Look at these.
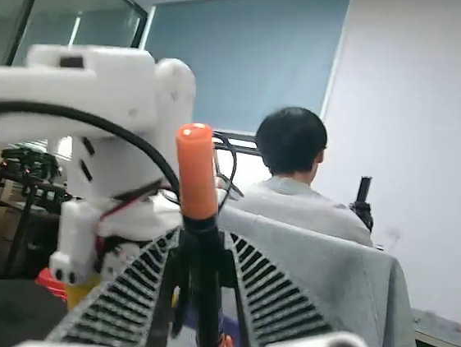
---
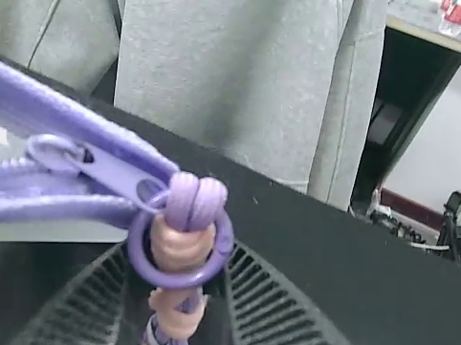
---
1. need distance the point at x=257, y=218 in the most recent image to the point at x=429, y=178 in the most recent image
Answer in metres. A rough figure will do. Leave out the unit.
1.6
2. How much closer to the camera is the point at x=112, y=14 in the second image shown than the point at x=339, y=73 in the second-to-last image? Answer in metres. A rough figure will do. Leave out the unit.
1.8
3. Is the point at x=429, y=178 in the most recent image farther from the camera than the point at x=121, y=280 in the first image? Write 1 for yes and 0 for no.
1
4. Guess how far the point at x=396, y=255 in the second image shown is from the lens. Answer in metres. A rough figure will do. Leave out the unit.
0.3
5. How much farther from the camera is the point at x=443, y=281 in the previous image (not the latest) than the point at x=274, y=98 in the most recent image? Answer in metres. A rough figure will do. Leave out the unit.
1.2
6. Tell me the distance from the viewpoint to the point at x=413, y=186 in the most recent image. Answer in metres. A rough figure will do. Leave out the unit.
1.8
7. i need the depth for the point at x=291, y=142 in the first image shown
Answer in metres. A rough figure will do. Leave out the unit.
0.8
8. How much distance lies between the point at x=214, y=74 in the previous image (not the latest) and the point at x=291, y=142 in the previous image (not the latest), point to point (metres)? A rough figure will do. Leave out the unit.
2.1
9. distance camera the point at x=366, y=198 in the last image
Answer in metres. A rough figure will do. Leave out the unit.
1.8
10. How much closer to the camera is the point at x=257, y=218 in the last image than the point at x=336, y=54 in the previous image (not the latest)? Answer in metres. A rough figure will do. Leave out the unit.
2.0
